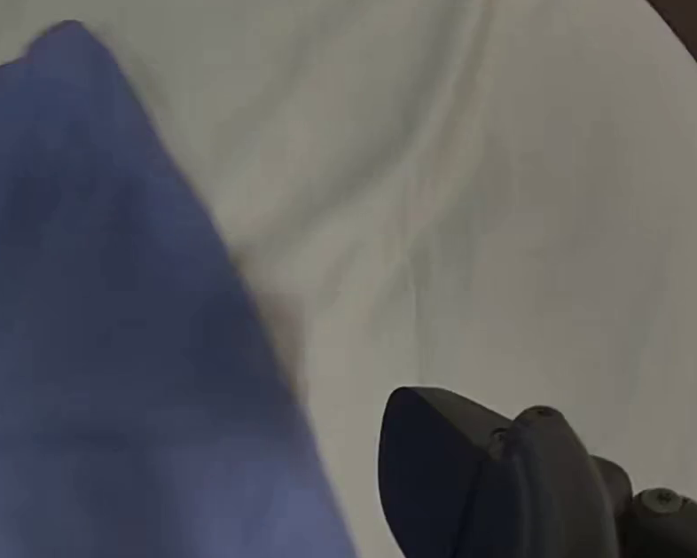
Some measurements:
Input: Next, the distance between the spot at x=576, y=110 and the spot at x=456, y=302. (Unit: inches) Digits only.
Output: 5.2
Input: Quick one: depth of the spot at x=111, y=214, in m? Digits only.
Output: 0.180
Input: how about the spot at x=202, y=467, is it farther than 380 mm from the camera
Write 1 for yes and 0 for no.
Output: 0
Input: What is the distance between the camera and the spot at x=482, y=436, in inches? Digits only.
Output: 3.5
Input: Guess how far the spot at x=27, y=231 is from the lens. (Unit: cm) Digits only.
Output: 17.0
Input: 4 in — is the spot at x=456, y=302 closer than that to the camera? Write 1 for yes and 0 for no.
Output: 0
